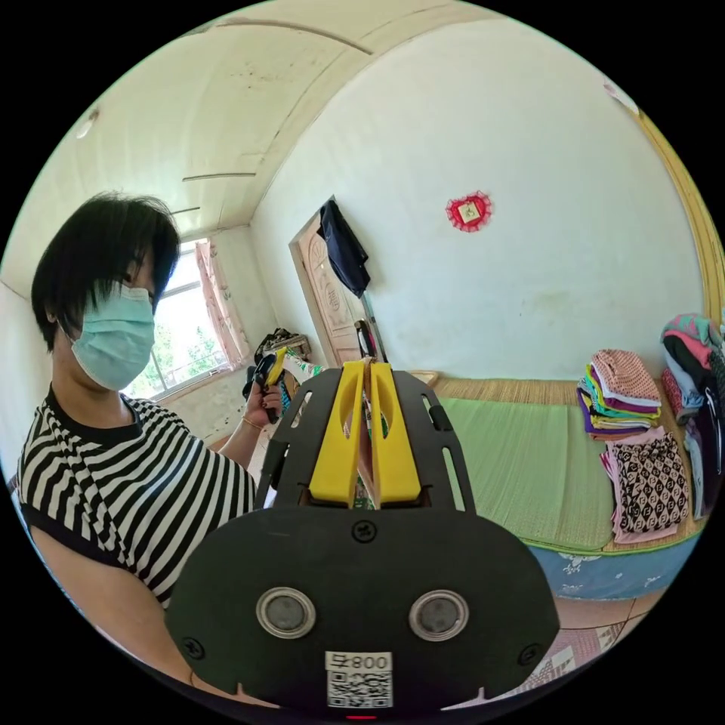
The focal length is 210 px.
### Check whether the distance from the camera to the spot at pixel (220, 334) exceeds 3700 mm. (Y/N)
N

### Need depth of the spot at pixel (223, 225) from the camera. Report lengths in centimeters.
221.7 cm

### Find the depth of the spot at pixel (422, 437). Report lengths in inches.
3.0 in

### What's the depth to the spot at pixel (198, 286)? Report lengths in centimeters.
245.0 cm

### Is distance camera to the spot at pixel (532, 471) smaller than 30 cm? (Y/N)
N

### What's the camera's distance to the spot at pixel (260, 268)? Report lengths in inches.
109.6 in

